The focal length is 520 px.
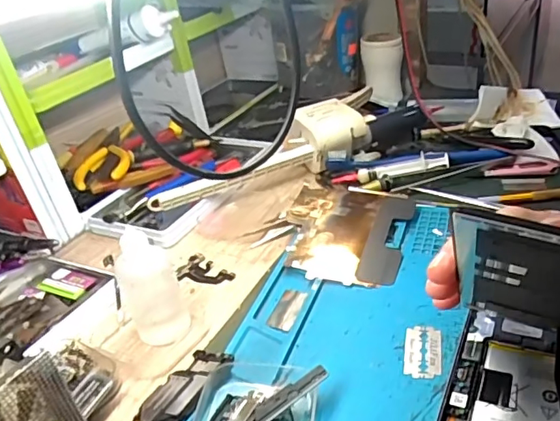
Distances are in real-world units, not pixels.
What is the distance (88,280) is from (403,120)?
342 mm

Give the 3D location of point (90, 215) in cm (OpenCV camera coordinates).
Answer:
(-17.2, 0.5, 50.8)

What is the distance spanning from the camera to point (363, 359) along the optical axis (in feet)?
1.02

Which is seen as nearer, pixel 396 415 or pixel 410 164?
pixel 396 415

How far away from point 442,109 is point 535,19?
5.485 ft

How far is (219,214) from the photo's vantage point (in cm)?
48.4

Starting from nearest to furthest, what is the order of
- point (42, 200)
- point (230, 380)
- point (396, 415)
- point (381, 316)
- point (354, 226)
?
point (396, 415)
point (230, 380)
point (381, 316)
point (354, 226)
point (42, 200)

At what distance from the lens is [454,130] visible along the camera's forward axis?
0.56 metres

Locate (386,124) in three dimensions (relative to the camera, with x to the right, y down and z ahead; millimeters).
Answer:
(114, -91, 551)

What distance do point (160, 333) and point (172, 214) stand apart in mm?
150

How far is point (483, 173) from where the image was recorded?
0.48 metres

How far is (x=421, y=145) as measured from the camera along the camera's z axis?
0.56 m

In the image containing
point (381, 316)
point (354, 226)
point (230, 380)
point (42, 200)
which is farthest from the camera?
point (42, 200)

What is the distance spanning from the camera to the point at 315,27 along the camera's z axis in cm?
64.9

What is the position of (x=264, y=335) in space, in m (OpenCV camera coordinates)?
(-0.010, 0.082, 0.342)

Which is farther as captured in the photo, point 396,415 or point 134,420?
point 134,420

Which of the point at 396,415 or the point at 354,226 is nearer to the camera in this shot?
the point at 396,415

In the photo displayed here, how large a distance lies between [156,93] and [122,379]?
376 mm

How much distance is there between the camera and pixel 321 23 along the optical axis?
0.64m

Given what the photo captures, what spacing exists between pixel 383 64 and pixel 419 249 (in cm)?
34.1

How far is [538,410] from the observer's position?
0.835 ft

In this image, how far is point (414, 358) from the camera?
30.7 centimetres
